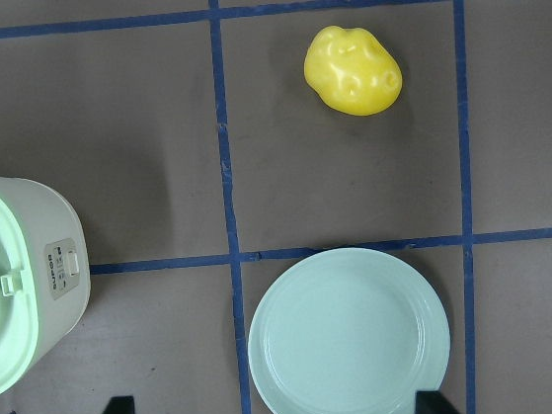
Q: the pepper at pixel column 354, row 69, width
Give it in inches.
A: It's about 3.7 inches across.
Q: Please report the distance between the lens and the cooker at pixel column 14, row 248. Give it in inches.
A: 12.2 inches or so.
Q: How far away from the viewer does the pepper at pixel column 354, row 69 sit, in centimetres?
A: The camera is 40.6 centimetres from the pepper at pixel column 354, row 69.
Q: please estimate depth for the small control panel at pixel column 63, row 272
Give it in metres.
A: It's about 0.371 metres away.
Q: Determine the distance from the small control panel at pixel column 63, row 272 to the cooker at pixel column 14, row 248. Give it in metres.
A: Straight line: 0.066 metres.
